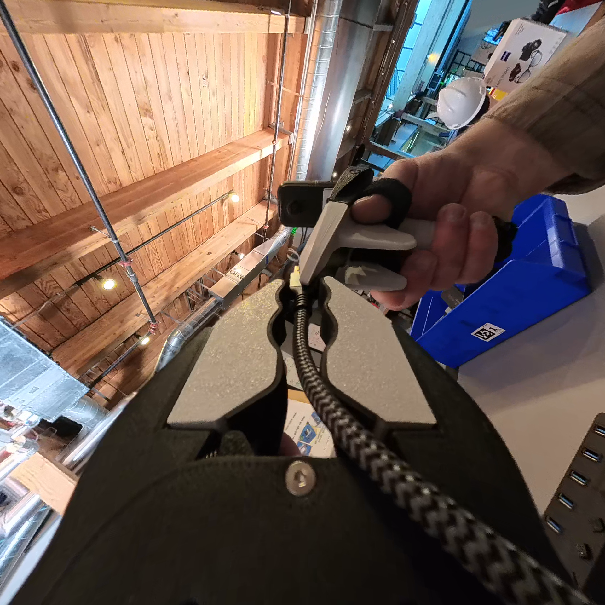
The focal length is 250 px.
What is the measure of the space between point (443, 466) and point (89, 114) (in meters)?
2.925

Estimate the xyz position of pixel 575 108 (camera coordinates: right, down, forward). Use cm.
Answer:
(18.1, -12.9, 16.9)

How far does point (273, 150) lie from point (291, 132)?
2.618ft

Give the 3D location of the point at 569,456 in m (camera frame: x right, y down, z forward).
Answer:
(0.261, 0.150, 0.247)

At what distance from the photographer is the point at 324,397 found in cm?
6.9

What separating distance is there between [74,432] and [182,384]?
13.262 feet

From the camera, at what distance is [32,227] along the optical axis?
195.3cm

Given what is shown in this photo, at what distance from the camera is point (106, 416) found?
251.3cm

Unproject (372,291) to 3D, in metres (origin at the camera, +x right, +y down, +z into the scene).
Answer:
(0.055, -0.008, 0.200)

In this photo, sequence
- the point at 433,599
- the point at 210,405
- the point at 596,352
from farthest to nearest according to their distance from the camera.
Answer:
the point at 596,352
the point at 210,405
the point at 433,599

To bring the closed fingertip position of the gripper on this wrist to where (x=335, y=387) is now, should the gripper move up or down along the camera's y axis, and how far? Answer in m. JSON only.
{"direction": "down", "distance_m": 0.034}

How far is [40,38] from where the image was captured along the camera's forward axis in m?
1.555

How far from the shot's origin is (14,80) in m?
1.544

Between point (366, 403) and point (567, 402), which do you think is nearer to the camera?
point (366, 403)

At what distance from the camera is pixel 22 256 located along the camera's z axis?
1.783 m

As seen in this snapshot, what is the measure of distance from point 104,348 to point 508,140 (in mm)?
3493

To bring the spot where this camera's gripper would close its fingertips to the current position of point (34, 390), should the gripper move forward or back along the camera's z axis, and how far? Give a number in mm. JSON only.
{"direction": "forward", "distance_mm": 1582}

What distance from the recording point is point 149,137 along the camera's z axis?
244.4 centimetres

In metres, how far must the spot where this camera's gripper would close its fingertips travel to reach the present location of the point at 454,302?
0.523

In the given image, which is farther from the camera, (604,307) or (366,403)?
(604,307)

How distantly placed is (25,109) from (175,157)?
126.7cm

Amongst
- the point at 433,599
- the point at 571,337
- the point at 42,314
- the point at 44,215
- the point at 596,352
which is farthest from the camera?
the point at 42,314

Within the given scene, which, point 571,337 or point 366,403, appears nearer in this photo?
point 366,403

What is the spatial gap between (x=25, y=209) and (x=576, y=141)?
2.887 metres

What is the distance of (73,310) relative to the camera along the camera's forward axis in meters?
2.603

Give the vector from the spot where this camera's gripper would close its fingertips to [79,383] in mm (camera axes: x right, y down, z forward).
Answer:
(-1795, 665, 1898)

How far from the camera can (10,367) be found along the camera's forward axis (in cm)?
151.7
